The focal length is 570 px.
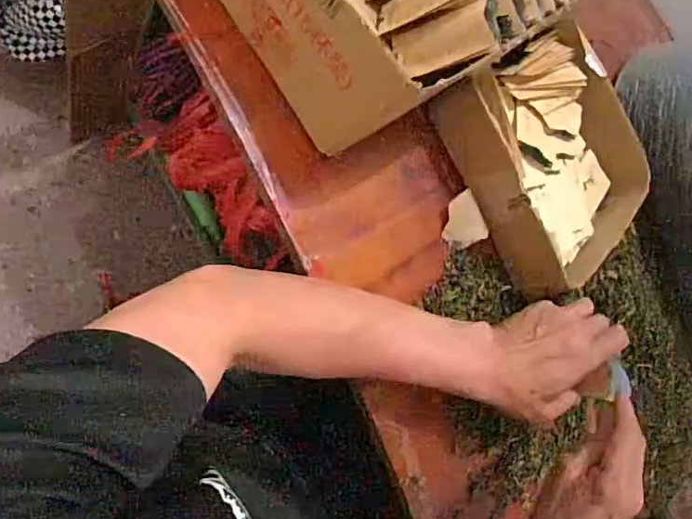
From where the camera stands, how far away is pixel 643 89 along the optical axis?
695 mm

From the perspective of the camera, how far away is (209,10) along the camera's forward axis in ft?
1.524

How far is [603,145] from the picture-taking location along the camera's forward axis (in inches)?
24.61

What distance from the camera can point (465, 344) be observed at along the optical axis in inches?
16.72

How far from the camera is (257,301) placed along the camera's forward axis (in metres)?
0.350

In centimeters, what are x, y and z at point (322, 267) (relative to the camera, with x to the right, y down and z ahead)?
(-1.9, 0.6, 47.5)

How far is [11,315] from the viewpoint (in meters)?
1.019

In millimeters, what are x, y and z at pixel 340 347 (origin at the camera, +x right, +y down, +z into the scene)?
(-2, 58, 374)

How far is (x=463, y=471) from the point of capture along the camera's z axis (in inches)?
19.82

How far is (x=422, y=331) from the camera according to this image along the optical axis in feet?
1.341

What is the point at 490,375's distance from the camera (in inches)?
16.59
